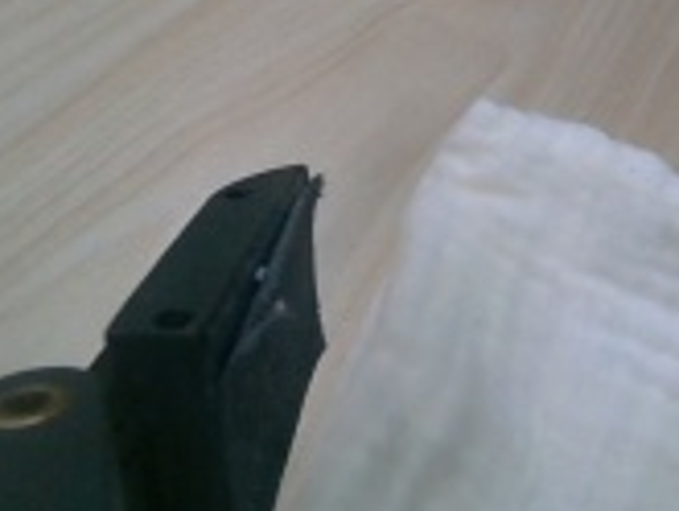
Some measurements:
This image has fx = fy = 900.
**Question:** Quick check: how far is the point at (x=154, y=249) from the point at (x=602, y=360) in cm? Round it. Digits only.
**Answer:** 9

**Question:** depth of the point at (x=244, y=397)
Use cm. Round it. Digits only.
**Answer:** 8

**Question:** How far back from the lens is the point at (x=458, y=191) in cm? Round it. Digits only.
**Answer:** 18

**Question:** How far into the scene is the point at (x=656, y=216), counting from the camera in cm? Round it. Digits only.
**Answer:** 19

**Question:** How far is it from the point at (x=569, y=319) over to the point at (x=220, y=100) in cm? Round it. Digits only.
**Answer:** 8

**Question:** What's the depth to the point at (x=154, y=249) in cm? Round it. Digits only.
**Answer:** 17

